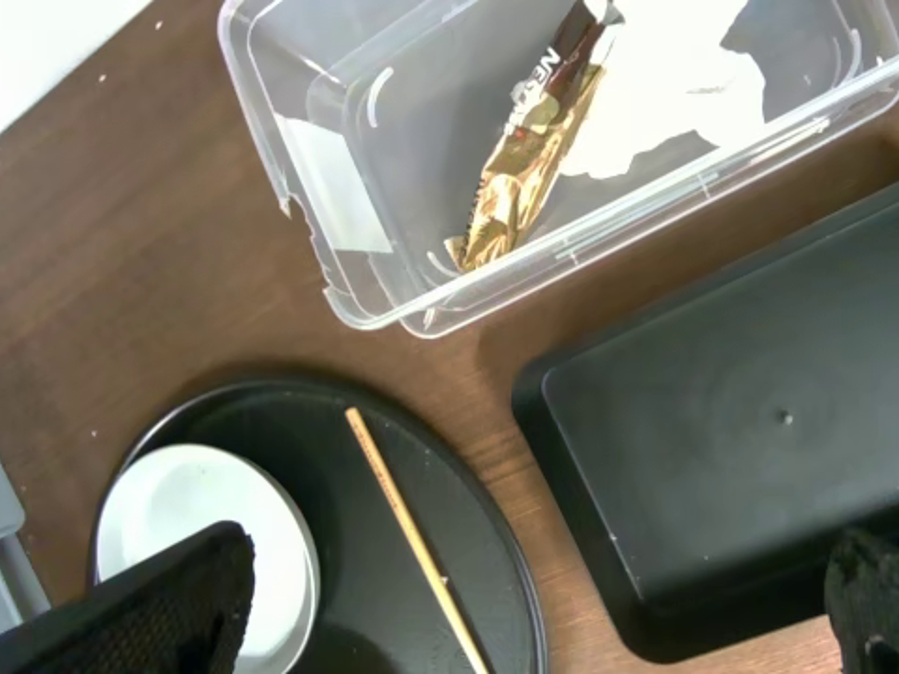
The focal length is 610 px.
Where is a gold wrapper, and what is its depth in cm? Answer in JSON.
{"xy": [555, 94], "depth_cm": 30.1}
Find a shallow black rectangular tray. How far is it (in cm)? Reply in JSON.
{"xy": [868, 386], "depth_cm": 33.4}
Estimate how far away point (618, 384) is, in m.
0.369
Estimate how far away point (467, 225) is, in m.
0.385
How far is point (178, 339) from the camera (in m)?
0.451
